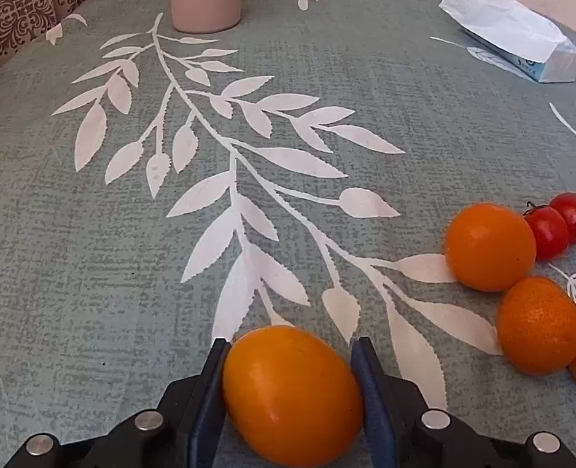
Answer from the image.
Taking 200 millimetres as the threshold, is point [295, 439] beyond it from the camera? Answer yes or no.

no

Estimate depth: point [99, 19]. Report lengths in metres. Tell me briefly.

The estimated depth of point [99, 19] from the camera is 0.299 metres.

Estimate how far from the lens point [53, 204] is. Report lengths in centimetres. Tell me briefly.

The camera is separated from point [53, 204] by 15.7 centimetres.

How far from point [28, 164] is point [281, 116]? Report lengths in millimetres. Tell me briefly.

Going straight from point [281, 116] to point [28, 164] covers 146 millimetres.

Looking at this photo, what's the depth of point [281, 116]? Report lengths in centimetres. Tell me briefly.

The camera sees point [281, 116] at a depth of 21.2 centimetres.

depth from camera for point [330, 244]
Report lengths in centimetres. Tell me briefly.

Point [330, 244] lies at roughly 15.8 centimetres from the camera.

